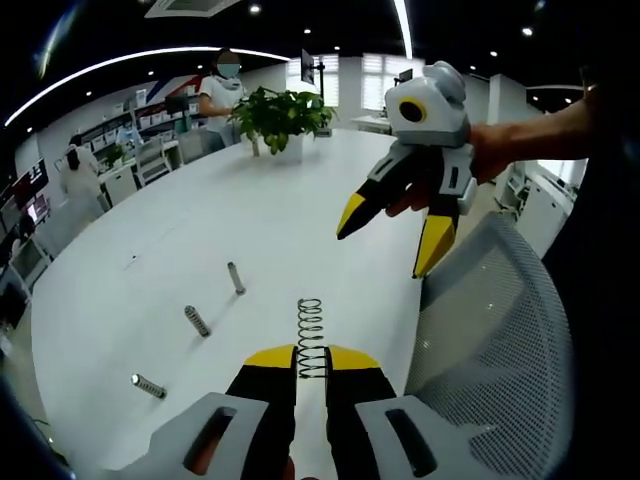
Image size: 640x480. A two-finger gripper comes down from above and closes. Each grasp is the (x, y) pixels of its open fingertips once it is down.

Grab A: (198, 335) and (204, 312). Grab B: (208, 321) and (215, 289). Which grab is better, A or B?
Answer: A

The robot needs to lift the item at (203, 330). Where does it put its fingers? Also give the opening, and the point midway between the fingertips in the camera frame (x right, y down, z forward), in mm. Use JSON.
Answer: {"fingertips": [[188, 331], [208, 314]], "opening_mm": 36, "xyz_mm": [-149, 94, 229]}

